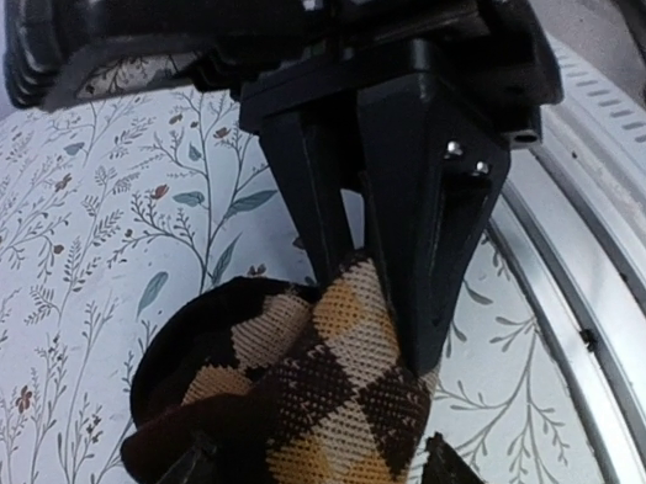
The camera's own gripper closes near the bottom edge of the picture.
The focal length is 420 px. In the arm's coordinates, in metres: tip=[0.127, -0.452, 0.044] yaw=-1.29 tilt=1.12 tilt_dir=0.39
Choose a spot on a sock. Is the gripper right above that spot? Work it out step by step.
Sock: at (323, 416)
Spot straight below the gripper: (320, 463)
Gap right in the picture ~ 0.002 m
Gap up in the picture ~ 0.009 m
Picture right, in the arm's axes = (cos(yaw), sin(yaw)) = (cos(-1.29), sin(-1.29)) = (0.277, -0.961)
Picture up, in the arm's axes = (-sin(yaw), cos(yaw)) = (0.961, 0.277)
Move = gap right * picture right + gap up * picture up = 0.002 * (0.277, -0.961) + 0.009 * (0.961, 0.277) = (0.009, 0.001) m
Target = tip + move = (0.127, -0.452) + (0.009, 0.001) = (0.136, -0.451) m
Distance to move = sqrt(0.009**2 + 0.001**2) = 0.009 m
Lined up (within 0.02 m)? 0.009 < 0.02, so yes
